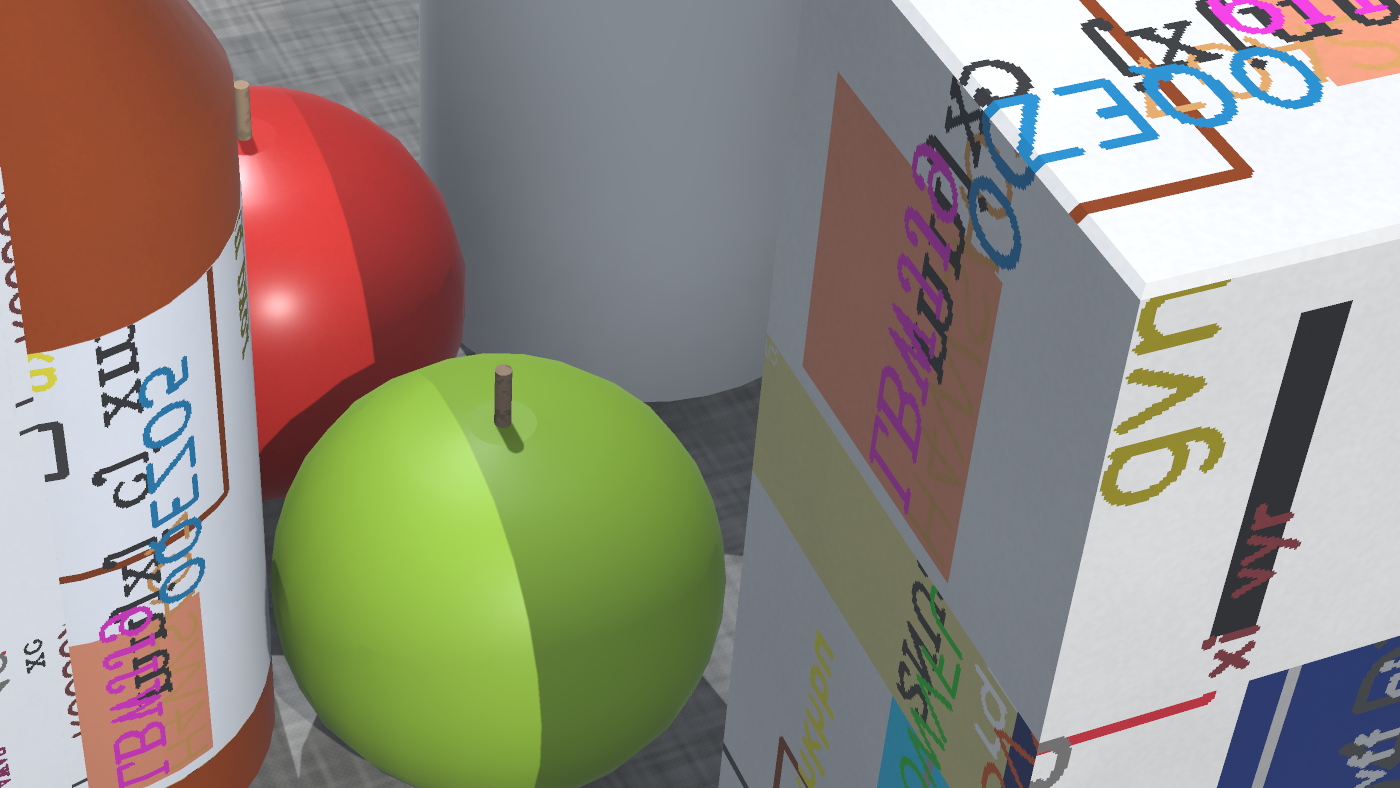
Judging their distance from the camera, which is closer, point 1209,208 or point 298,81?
point 1209,208

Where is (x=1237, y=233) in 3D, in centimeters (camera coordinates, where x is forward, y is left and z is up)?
(19.5, -4.0, 1.2)

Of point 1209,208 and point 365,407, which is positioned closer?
point 1209,208

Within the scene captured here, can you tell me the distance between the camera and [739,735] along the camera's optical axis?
0.296 meters

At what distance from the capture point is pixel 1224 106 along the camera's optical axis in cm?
20.7

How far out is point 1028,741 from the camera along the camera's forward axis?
22.4 centimetres

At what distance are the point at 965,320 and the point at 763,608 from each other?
70 mm

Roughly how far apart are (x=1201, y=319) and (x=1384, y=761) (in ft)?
0.240

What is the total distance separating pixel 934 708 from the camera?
24.2 centimetres

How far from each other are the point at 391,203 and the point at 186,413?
0.087m

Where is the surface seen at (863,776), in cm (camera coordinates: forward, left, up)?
(26.2, -1.6, -3.8)

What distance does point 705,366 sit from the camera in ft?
1.578

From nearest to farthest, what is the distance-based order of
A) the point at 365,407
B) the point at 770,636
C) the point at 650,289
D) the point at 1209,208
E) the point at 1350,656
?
the point at 1209,208
the point at 1350,656
the point at 770,636
the point at 365,407
the point at 650,289

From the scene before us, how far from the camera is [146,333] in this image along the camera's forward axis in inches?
13.19

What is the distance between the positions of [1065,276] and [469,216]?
28.1 centimetres

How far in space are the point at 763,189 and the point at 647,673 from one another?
0.362ft

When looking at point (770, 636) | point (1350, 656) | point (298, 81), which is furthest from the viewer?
point (298, 81)

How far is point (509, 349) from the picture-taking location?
48.3 centimetres

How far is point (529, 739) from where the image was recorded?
377mm

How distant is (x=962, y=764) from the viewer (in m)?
0.239

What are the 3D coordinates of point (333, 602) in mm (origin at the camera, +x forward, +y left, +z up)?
(377, 53, -30)

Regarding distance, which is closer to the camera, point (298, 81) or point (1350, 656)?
point (1350, 656)
